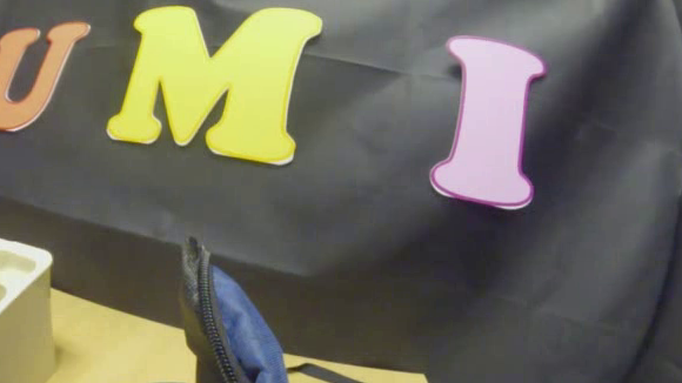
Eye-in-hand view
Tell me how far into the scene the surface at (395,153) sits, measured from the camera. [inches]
23.0
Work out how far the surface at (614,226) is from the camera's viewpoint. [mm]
548
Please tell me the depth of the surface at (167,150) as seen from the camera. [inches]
24.1
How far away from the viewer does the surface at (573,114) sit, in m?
0.562
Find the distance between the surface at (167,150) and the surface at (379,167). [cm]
35.1
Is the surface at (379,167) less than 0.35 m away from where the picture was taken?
No
